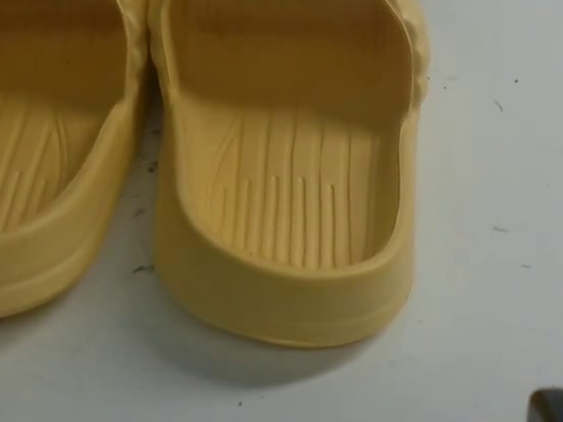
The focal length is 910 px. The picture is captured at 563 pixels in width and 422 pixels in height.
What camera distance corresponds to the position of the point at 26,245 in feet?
0.89

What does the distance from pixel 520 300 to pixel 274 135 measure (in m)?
0.10

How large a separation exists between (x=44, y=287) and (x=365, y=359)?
101 mm

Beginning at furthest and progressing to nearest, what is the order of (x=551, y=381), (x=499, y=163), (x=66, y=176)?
1. (x=499, y=163)
2. (x=66, y=176)
3. (x=551, y=381)

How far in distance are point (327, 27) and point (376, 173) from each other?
7.3 cm

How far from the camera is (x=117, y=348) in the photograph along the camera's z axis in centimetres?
28.5

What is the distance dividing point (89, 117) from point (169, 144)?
37 mm

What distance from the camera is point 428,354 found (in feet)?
0.92

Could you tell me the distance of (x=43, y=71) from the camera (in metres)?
0.34

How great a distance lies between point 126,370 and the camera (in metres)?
0.28

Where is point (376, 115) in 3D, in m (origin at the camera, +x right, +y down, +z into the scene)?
(0.035, -0.035, 0.334)

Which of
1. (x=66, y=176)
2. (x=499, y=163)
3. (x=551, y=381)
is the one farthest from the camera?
(x=499, y=163)

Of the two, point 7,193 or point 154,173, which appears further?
point 154,173

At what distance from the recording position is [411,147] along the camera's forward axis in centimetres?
31.2

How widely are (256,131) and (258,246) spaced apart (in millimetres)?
54

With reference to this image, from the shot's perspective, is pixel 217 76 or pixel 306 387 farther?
pixel 217 76

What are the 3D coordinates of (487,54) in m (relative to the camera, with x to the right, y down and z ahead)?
(0.090, -0.069, 0.403)

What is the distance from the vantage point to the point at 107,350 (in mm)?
285

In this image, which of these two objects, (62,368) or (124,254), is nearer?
(62,368)

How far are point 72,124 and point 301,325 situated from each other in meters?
0.12

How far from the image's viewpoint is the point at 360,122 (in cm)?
33.3

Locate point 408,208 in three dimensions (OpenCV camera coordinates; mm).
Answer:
(41, -1, 292)

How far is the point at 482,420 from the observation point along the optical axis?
0.857ft
